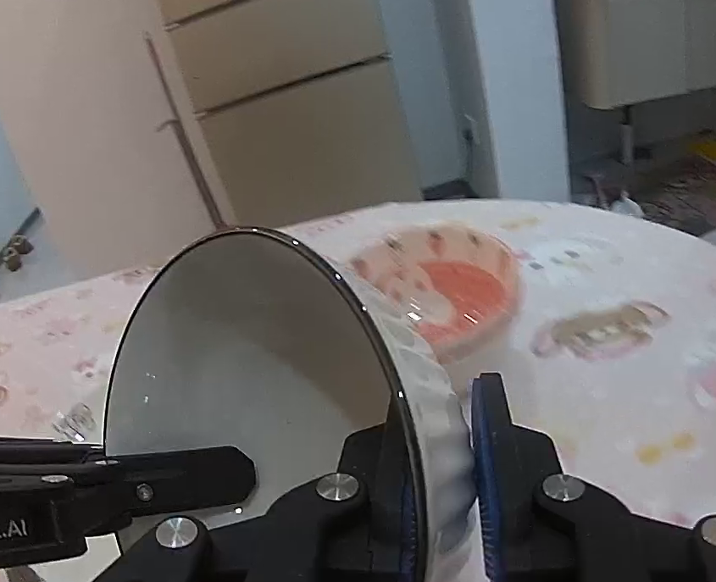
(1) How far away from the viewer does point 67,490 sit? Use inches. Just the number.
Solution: 3.9
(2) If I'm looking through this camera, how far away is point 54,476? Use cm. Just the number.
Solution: 10.2
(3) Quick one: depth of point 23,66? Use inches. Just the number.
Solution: 58.3
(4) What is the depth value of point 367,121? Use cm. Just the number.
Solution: 129.0
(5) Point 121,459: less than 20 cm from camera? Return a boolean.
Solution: True
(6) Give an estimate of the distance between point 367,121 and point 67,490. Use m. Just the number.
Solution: 1.286
